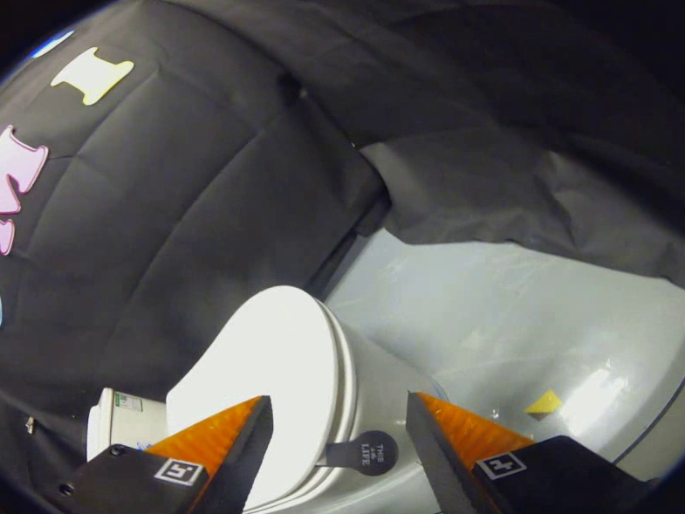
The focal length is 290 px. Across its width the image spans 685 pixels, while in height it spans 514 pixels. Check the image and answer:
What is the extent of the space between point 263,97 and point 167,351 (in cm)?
90.2

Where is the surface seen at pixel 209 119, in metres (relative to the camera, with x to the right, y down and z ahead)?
(-0.314, -0.392, 0.565)

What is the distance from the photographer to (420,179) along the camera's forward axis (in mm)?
725

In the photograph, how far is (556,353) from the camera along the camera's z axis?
0.358 m

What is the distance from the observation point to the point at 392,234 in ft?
2.870

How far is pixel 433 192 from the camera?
73.1cm

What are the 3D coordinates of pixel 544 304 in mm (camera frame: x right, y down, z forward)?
(374, 89, 425)

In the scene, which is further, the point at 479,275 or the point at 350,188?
the point at 350,188

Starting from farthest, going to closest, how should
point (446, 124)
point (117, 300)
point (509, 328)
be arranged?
1. point (117, 300)
2. point (446, 124)
3. point (509, 328)

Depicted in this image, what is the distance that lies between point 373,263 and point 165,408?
69.9 cm

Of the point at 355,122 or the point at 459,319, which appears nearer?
the point at 459,319

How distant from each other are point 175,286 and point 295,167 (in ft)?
1.614

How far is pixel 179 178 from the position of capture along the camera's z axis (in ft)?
1.931

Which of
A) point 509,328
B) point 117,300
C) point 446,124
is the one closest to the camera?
point 509,328

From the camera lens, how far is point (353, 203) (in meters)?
0.867

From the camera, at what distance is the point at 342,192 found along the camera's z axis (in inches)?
32.76

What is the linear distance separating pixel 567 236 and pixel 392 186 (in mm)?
516

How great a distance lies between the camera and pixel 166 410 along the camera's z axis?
0.444m

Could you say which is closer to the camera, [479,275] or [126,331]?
[479,275]

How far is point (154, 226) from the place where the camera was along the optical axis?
603mm

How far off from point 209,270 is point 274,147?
410 mm

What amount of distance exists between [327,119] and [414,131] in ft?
0.854

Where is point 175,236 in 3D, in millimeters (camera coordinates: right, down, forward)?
(-421, -72, 640)
